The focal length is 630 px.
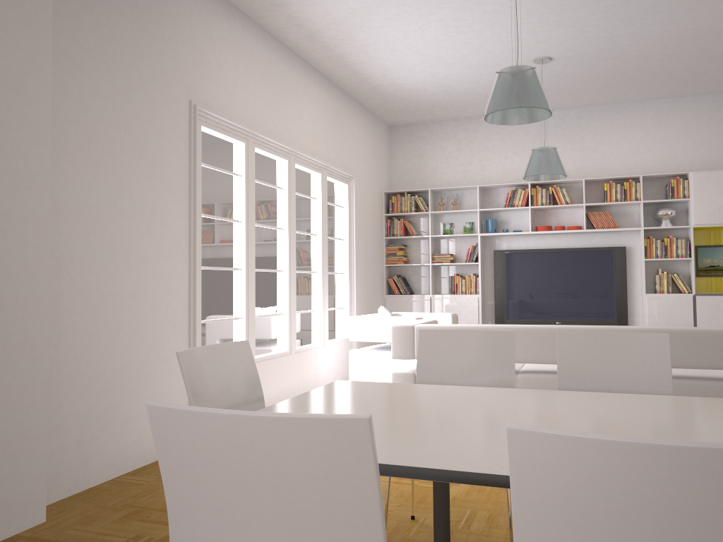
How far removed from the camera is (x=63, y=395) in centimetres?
344

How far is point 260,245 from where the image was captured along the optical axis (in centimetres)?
563

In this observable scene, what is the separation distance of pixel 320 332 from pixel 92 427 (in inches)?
131

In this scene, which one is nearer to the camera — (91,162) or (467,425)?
(467,425)

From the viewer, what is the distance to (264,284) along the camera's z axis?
18.6 feet

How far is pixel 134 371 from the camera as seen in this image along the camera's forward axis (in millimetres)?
3978

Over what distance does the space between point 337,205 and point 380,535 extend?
6.32m

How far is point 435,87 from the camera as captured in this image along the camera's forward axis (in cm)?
746

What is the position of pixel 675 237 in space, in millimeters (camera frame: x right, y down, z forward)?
(3916, -255, 7812)

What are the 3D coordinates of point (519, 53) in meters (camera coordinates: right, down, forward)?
(1.61, -2.08, 6.39)

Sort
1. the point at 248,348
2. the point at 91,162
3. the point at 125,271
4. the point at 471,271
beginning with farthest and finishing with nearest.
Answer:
1. the point at 471,271
2. the point at 125,271
3. the point at 91,162
4. the point at 248,348

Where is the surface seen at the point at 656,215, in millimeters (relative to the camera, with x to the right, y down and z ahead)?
(3635, -520, 7700)

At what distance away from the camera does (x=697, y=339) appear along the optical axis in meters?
4.03

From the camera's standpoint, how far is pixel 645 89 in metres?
7.62

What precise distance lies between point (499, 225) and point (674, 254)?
2180 mm

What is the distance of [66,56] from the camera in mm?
3523

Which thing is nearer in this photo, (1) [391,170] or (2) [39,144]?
(2) [39,144]

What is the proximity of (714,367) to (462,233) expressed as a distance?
4918 millimetres

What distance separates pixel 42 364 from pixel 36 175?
0.94m

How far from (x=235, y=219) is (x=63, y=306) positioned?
1.97 metres

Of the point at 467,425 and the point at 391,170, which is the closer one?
the point at 467,425

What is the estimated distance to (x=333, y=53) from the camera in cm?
635

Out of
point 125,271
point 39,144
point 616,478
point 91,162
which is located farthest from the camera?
point 125,271
